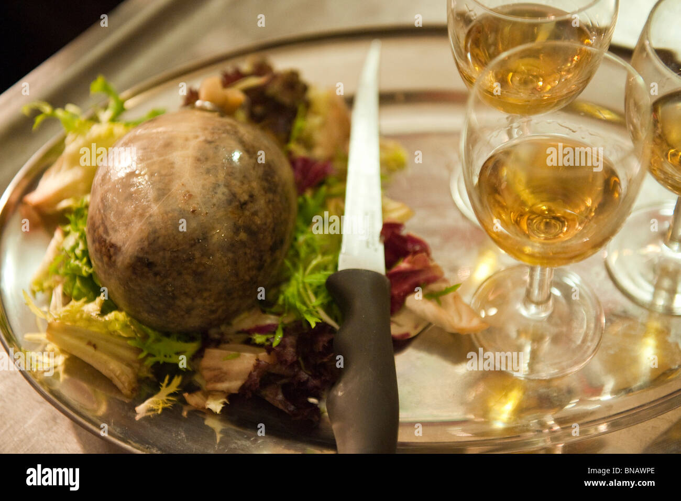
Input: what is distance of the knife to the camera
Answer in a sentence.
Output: Looking through the camera, the knife is about 437 millimetres away.
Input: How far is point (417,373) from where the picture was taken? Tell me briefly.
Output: From the lens, point (417,373) is about 459 millimetres away.
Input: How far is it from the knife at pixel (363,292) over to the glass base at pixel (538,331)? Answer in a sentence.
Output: Between the knife at pixel (363,292) and the glass base at pixel (538,331), the distance is 95 millimetres.
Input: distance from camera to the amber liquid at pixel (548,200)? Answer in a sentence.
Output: The amber liquid at pixel (548,200) appears at a camera distance of 426 millimetres.
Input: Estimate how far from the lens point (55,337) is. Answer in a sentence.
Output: From where the picture was taken, point (55,337) is about 449 millimetres away.
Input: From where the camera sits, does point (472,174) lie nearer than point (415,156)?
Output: yes
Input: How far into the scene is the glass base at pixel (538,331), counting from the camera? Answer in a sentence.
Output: In this image, the depth of the glass base at pixel (538,331) is roughly 474 millimetres.
